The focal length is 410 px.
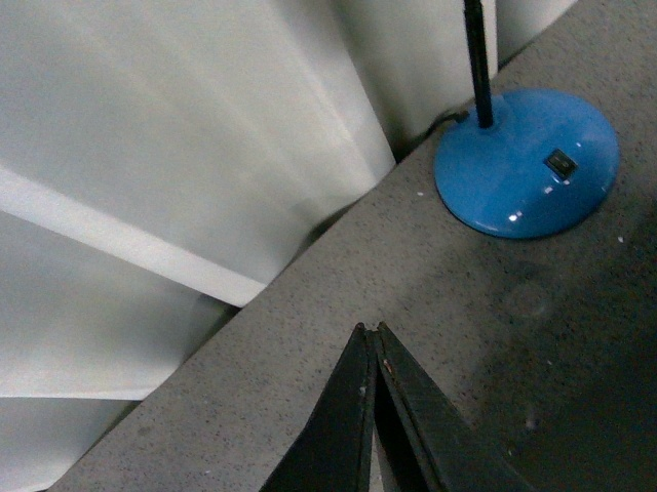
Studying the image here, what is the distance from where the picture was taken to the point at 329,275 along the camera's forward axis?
38.0cm

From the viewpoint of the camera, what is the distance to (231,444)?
35.3 cm

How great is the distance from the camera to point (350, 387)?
0.246 ft

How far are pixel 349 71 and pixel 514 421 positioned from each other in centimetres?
27.0

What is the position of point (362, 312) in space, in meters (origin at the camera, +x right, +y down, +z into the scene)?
(0.030, 0.052, 0.353)

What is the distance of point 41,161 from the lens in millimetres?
199

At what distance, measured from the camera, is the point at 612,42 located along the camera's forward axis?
0.356 m

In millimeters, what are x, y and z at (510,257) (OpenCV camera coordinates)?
(144, 4, 323)

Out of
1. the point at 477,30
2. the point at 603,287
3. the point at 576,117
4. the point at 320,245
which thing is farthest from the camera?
the point at 320,245

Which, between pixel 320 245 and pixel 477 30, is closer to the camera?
pixel 477 30

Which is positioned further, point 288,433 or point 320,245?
point 320,245

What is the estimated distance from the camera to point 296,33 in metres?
0.233

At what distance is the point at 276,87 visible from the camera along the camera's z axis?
0.863 ft

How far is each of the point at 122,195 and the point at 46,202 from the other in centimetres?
4.0

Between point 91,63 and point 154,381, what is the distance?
0.302 metres

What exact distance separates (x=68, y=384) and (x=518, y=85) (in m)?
0.467

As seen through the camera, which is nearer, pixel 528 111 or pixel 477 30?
pixel 477 30

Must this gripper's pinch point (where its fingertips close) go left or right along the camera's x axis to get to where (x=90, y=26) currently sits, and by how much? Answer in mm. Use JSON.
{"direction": "left", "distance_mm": 124}

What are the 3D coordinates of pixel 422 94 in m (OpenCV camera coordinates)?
(0.089, -0.148, 0.384)

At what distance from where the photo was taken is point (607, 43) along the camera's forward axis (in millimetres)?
357

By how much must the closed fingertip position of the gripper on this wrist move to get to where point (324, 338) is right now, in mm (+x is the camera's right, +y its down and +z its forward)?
(-12, 54, 255)

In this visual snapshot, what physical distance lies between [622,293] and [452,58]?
0.223 m

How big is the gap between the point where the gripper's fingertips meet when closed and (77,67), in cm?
20.2

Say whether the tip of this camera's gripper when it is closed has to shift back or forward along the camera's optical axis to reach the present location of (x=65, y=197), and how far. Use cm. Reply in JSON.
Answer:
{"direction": "forward", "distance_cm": 11.2}

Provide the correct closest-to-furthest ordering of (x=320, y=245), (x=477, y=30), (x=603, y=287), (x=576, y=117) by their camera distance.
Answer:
1. (x=477, y=30)
2. (x=603, y=287)
3. (x=576, y=117)
4. (x=320, y=245)

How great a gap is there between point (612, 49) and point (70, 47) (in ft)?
1.348

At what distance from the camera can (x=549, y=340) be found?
0.950 ft
